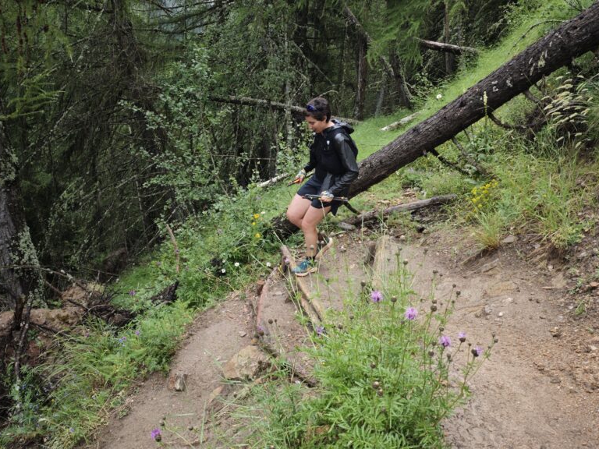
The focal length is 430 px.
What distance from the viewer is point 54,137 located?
24.8 feet

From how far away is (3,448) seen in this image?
401 centimetres

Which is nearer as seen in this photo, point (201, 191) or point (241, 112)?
point (201, 191)

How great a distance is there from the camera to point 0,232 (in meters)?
5.58

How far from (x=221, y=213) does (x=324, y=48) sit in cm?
686

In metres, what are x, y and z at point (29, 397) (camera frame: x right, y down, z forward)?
(-2.78, 1.78, 4.42)

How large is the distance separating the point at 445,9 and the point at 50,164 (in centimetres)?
887

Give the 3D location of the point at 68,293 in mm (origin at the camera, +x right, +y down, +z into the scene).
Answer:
(-3776, 1126, 7014)

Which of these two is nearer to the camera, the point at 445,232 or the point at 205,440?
the point at 205,440

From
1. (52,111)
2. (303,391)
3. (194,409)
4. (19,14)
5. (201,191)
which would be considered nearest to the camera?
(303,391)

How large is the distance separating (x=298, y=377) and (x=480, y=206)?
307 cm

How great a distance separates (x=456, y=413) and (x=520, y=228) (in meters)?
2.53

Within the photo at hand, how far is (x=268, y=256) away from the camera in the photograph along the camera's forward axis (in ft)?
18.7

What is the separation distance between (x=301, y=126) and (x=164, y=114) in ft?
8.76

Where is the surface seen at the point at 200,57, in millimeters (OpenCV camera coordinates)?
(-1580, -2679, 6869)

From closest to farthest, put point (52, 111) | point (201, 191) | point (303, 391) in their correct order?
1. point (303, 391)
2. point (201, 191)
3. point (52, 111)

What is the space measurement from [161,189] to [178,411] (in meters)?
6.48

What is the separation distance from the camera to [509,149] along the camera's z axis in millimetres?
5553

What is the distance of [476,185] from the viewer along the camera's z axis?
5.34 meters

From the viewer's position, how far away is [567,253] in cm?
372

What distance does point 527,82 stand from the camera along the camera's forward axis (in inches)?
196

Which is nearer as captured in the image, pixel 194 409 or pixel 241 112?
pixel 194 409

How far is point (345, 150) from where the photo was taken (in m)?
4.34
